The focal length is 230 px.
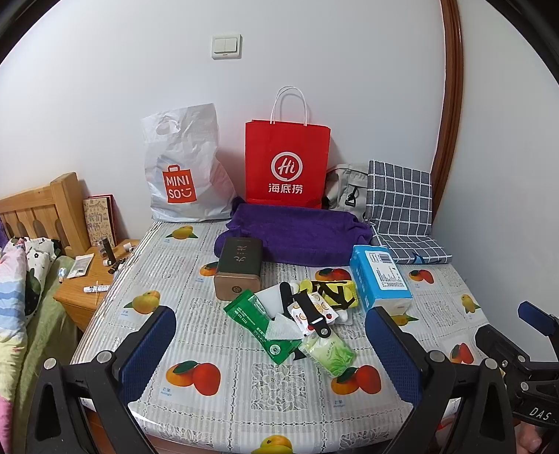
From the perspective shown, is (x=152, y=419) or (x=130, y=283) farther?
(x=130, y=283)

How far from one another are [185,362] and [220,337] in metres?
0.07

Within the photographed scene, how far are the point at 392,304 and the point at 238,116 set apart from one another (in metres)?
0.65

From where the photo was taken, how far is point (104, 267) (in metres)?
0.64

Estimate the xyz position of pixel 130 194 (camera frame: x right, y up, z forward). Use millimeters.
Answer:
(-570, 135, 730)

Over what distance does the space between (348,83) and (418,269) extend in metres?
0.59

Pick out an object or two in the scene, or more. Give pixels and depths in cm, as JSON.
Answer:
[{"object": "dark tin box", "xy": [240, 266], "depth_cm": 39.0}, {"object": "blue tissue pack", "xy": [380, 277], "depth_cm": 39.7}, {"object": "table", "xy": [216, 341], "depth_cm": 31.6}, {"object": "white MINISO bag", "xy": [186, 172], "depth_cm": 50.7}, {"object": "purple towel", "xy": [297, 232], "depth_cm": 61.0}, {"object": "yellow pouch", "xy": [330, 293], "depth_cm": 37.0}]

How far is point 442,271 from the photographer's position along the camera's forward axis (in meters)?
0.51

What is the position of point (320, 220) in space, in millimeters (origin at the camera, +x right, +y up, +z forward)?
(119, 20, 659)

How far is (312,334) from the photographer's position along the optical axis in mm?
303

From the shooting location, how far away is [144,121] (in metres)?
0.47

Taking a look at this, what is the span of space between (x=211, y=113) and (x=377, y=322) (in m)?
0.53

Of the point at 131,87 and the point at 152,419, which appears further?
the point at 131,87

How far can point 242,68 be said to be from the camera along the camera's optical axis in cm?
56.1

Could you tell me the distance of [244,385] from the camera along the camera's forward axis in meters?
0.26

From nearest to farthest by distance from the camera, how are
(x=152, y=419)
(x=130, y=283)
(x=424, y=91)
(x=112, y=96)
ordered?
(x=152, y=419) < (x=130, y=283) < (x=112, y=96) < (x=424, y=91)

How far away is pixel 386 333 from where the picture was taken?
3.23 inches

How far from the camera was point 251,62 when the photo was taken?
1.813ft
